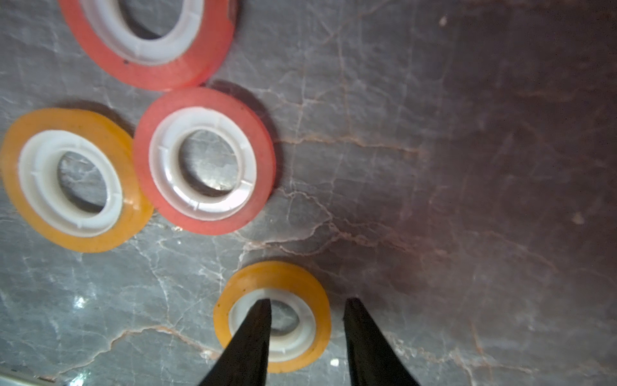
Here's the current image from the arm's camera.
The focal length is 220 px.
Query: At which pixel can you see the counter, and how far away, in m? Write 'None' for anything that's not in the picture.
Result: (x=468, y=167), 0.086 m
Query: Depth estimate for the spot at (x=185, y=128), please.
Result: 0.078 m.
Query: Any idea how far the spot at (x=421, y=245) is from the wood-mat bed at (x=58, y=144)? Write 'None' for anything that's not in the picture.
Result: None
